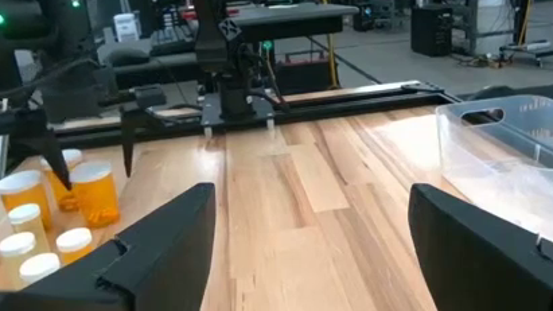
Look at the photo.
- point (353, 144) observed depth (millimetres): 655
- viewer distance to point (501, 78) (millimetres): 3567
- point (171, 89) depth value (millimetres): 1126
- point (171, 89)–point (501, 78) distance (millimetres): 3292
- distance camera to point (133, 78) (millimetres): 1083
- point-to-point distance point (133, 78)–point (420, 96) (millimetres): 693
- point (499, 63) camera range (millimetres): 4032
